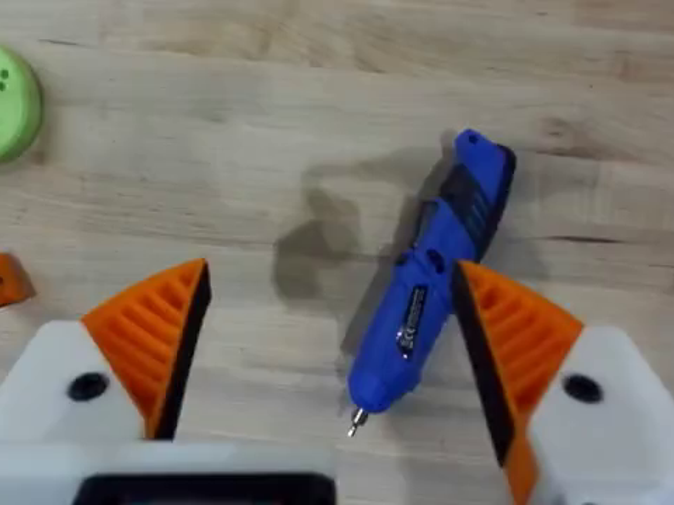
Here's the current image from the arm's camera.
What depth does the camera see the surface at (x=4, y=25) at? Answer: Approx. 0.368 metres.
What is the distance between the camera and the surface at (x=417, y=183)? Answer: Approx. 0.376 metres.
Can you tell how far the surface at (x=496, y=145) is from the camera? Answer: Approx. 0.338 metres.
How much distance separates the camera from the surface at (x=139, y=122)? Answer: Approx. 0.374 metres.
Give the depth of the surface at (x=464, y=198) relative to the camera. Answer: Approx. 0.341 metres.
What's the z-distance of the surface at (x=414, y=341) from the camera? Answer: Approx. 0.344 metres.
